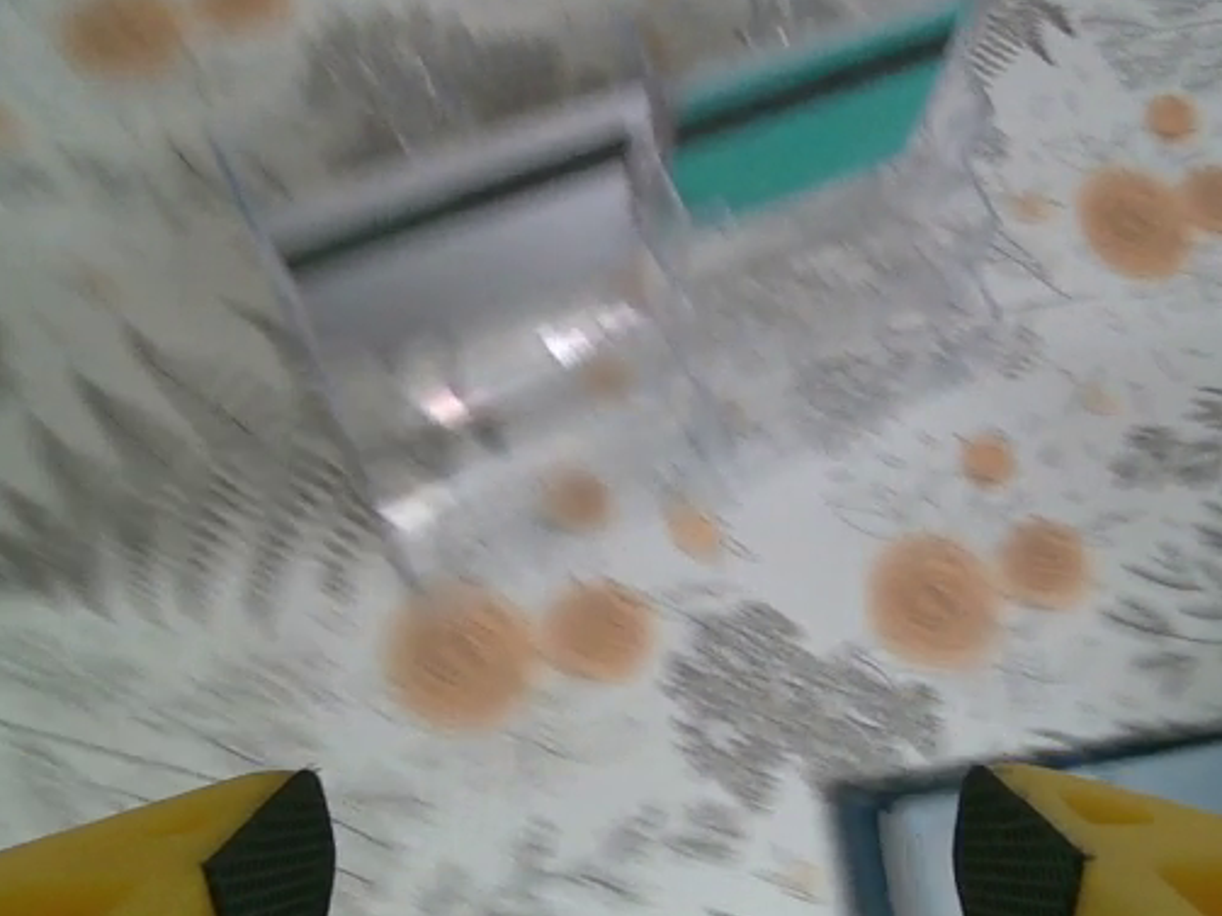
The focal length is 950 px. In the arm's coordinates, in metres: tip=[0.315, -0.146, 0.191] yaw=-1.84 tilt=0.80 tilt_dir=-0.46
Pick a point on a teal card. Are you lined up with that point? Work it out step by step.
Teal card: pixel (810, 117)
Where the gripper would land, going straight down: (514, 799)
Error right in the picture ≈ 0.066 m
Error up in the picture ≈ 0.168 m
Picture right, in the arm's axes = (cos(yaw), sin(yaw)) = (cos(-1.84), sin(-1.84)) = (-0.266, -0.964)
Picture up, in the arm's axes = (-sin(yaw), cos(yaw)) = (0.964, -0.266)
Move = error right · picture right + error up · picture up = 0.066 · (-0.266, -0.964) + 0.168 · (0.964, -0.266) = (0.144, -0.108) m
New position = tip + move = (0.315, -0.146) + (0.144, -0.108) = (0.459, -0.254) m
Length of the move = √(0.144² + (-0.108)²) = 0.180 m
Lined up (within 0.02 m)? 0.180 ≥ 0.02, so no
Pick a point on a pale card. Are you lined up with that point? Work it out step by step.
Pale card: pixel (457, 256)
Where the gripper would land, going straight down: (514, 799)
Error right in the picture ≈ -0.022 m
Error up in the picture ≈ 0.121 m
Picture right, in the arm's axes = (cos(yaw), sin(yaw)) = (cos(-1.84), sin(-1.84)) = (-0.266, -0.964)
Picture up, in the arm's axes = (-sin(yaw), cos(yaw)) = (0.964, -0.266)
Move = error right · picture right + error up · picture up = -0.022 · (-0.266, -0.964) + 0.121 · (0.964, -0.266) = (0.122, -0.011) m
New position = tip + move = (0.315, -0.146) + (0.122, -0.011) = (0.437, -0.157) m
Length of the move = √(0.122² + (-0.011)²) = 0.122 m
Lined up (within 0.02 m)? 0.122 ≥ 0.02, so no
